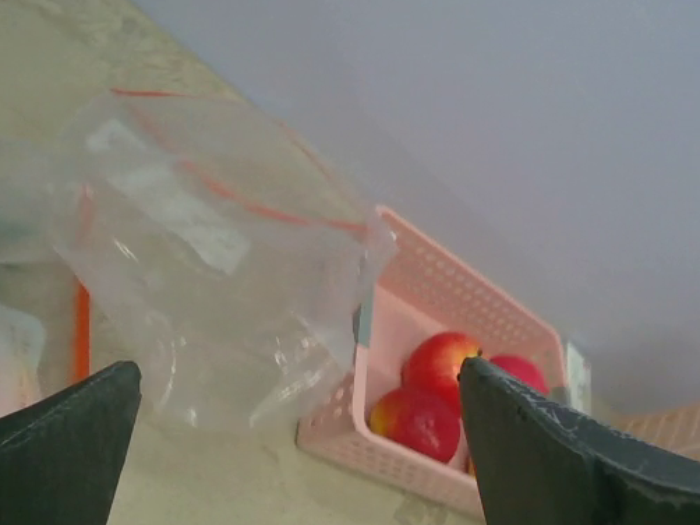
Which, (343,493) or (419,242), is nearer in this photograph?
(343,493)

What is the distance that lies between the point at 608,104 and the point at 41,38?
18.92 inches

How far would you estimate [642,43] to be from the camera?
1.508ft

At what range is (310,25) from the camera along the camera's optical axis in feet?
1.608

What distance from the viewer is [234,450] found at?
1.236 feet

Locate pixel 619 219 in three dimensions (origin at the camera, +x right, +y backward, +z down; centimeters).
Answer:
(28.9, -59.2, -4.5)

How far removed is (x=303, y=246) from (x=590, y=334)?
1.463 ft

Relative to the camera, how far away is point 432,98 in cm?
52.4

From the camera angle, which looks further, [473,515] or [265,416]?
[473,515]

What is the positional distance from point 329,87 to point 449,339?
0.267m

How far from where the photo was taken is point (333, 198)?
1.860ft

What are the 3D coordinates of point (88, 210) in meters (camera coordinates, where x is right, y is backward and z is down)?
(-0.185, -0.376, -0.037)

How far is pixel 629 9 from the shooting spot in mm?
442

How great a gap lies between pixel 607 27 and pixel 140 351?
0.443 metres

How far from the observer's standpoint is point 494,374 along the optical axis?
128mm

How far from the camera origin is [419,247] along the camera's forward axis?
20.11 inches

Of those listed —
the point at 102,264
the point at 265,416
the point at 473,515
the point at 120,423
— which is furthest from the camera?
the point at 473,515

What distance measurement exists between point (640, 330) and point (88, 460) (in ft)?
2.442

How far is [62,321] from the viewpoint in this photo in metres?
0.319

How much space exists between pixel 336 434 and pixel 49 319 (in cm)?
20.0

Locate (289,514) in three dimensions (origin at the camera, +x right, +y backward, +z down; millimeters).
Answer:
(-44, -385, 182)

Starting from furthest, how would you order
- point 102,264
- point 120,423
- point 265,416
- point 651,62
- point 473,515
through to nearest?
point 473,515, point 651,62, point 265,416, point 102,264, point 120,423

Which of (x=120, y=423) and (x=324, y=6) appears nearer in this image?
(x=120, y=423)
